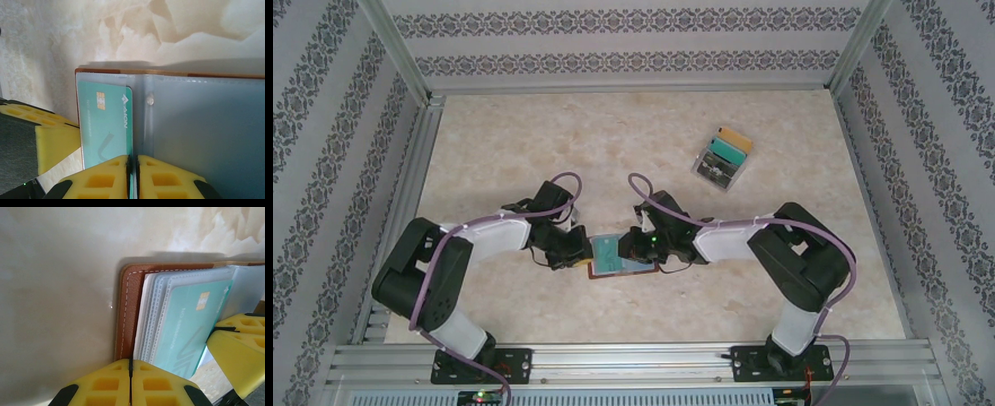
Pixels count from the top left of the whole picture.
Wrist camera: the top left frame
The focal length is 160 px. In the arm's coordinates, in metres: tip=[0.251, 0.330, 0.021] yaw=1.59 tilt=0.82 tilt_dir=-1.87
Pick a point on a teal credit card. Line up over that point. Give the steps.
Teal credit card: at (105, 124)
Where the gripper would land: (136, 161)
Gap right in the image ~ -0.029 m
Gap up in the image ~ 0.015 m
Image right, in the arm's axes = (cos(yaw), sin(yaw)) = (cos(1.59), sin(1.59)) = (-0.019, 1.000)
Image up, in the arm's axes = (-sin(yaw), cos(yaw)) = (-1.000, -0.019)
Move = gap right * image right + gap up * image up = -0.029 * (-0.019, 1.000) + 0.015 * (-1.000, -0.019) = (-0.014, -0.029) m
New position = tip + move = (0.251, 0.330) + (-0.014, -0.029) = (0.237, 0.301) m
Length of the move = sqrt((-0.014)**2 + (-0.029)**2) = 0.032 m
Lined up to begin with (within 0.02 m)? 0.032 >= 0.02, so no
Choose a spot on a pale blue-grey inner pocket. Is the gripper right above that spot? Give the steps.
Pale blue-grey inner pocket: at (207, 124)
Where the gripper would land: (136, 161)
Gap right in the image ~ 0.036 m
Gap up in the image ~ 0.031 m
Image right, in the arm's axes = (cos(yaw), sin(yaw)) = (cos(1.59), sin(1.59)) = (-0.019, 1.000)
Image up, in the arm's axes = (-sin(yaw), cos(yaw)) = (-1.000, -0.019)
Move = gap right * image right + gap up * image up = 0.036 * (-0.019, 1.000) + 0.031 * (-1.000, -0.019) = (-0.032, 0.035) m
New position = tip + move = (0.251, 0.330) + (-0.032, 0.035) = (0.219, 0.365) m
Length of the move = sqrt((-0.032)**2 + 0.035**2) = 0.047 m
Lined up (within 0.02 m)? 0.047 >= 0.02, so no
